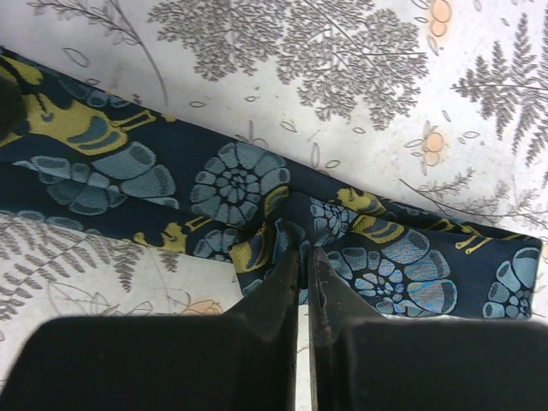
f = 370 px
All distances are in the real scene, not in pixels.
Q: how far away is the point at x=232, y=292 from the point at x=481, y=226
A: 0.124 m.
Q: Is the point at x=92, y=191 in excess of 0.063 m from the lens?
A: Yes.
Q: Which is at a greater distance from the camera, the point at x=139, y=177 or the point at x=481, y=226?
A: The point at x=481, y=226.
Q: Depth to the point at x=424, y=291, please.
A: 0.149 m.
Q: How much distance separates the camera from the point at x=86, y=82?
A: 0.141 m.
